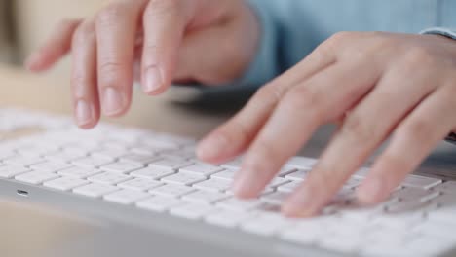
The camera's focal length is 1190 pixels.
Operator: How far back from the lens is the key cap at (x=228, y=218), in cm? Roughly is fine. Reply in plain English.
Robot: The z-distance from the camera to the key cap at (x=228, y=218) is 44 cm.
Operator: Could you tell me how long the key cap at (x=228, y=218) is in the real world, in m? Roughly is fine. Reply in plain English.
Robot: At its longest, the key cap at (x=228, y=218) measures roughly 0.02 m.
